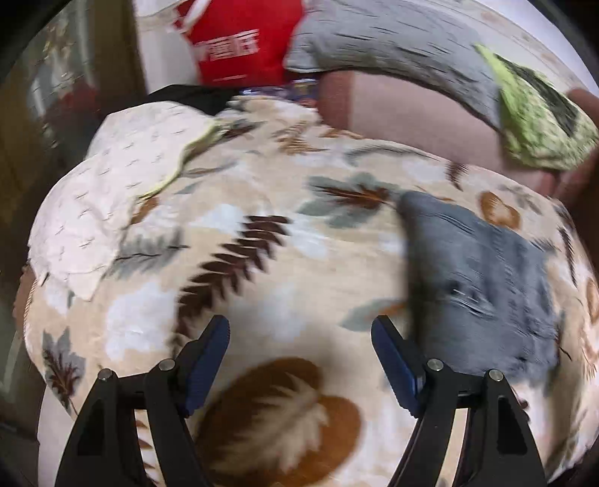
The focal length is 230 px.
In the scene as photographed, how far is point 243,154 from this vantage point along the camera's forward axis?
1.128 feet

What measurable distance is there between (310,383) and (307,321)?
5.7cm

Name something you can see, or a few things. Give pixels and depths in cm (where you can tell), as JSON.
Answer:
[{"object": "red bag", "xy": [240, 40]}, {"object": "blanket", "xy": [262, 187], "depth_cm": 31.9}, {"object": "pants", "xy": [477, 282], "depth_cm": 17.4}]

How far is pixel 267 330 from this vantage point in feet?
0.633

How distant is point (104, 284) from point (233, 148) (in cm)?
34.6

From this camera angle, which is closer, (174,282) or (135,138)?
(174,282)

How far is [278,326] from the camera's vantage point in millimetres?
196

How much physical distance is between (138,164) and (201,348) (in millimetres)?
389

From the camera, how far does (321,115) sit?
1.815ft

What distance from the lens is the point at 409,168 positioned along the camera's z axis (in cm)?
39.5

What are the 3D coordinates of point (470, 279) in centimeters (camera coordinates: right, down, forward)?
(15.2, 2.9, 16.4)

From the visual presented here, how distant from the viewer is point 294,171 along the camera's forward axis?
36.6cm

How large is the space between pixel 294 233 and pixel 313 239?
2.4 cm

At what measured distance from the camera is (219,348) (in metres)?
0.094

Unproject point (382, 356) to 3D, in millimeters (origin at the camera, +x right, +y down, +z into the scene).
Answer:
(39, 52, 93)

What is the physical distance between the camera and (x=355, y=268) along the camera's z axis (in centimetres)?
23.8

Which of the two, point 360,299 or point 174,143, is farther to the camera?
point 174,143
